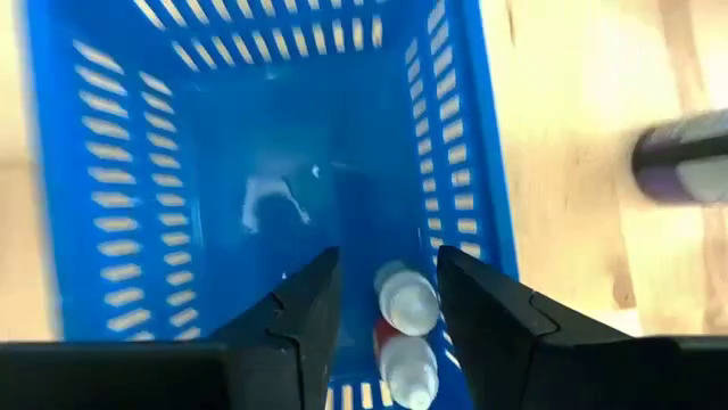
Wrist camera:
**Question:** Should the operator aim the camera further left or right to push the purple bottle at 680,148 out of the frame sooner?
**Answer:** left

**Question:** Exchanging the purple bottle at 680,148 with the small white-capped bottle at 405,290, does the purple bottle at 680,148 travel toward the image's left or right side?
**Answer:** left

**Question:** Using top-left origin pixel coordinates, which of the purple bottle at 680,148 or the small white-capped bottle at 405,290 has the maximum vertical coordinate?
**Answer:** the small white-capped bottle

